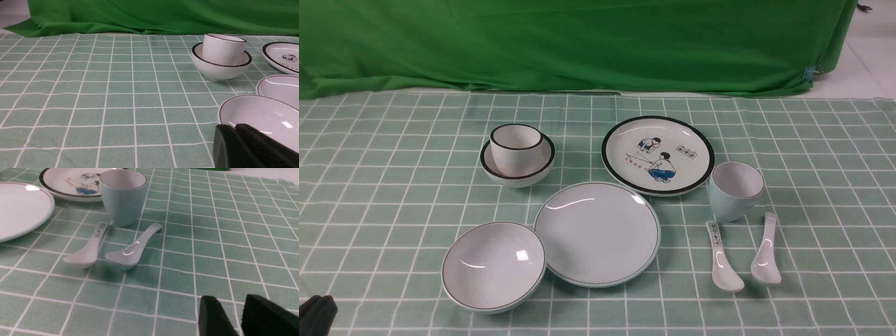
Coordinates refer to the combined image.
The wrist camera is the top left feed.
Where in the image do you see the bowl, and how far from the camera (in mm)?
(256, 116), 312 mm

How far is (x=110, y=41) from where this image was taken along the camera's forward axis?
55.0cm

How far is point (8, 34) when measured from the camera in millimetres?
547

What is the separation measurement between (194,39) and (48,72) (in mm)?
386

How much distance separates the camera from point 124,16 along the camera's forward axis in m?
0.59

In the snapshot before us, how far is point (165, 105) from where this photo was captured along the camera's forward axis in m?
0.35

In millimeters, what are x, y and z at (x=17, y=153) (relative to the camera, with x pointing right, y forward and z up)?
(-160, 255, -81)

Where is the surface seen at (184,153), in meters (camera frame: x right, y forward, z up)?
(0.044, 0.272, -0.086)

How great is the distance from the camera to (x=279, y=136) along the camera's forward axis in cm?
29.7

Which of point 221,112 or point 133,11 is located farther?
point 133,11

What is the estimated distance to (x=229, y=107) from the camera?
303 mm

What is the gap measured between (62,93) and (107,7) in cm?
31.4

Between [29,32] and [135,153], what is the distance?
465mm

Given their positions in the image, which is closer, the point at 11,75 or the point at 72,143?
the point at 72,143

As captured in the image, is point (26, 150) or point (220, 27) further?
point (220, 27)

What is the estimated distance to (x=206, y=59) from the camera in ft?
1.32

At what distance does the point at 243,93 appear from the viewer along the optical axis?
39.2 cm

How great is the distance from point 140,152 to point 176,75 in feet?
0.67
